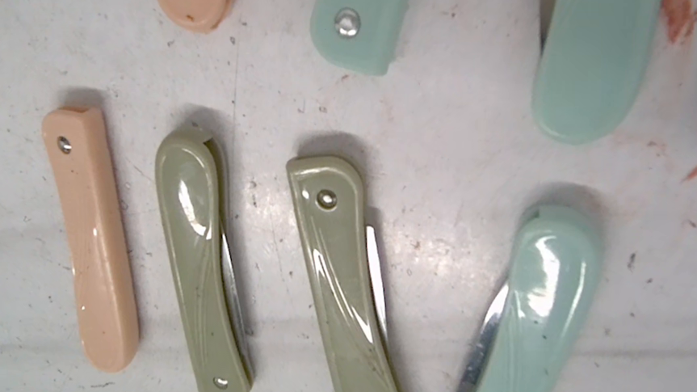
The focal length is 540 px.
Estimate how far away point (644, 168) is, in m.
0.134
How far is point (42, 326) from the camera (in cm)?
23.0
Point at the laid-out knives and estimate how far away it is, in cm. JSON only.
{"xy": [357, 297], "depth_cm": 16.3}
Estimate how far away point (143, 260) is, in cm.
19.8
